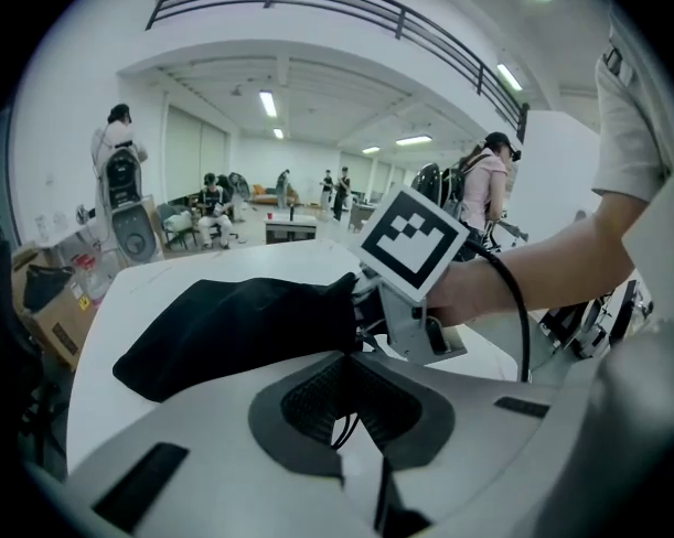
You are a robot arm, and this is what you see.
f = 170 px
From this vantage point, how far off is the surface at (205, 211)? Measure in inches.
90.4 inches
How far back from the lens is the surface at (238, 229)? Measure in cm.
336.0 centimetres
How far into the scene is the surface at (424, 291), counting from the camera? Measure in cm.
10.7 centimetres
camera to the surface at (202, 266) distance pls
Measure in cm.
35.8 centimetres
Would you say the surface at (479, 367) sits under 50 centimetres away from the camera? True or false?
True
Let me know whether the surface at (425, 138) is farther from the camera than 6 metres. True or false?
False
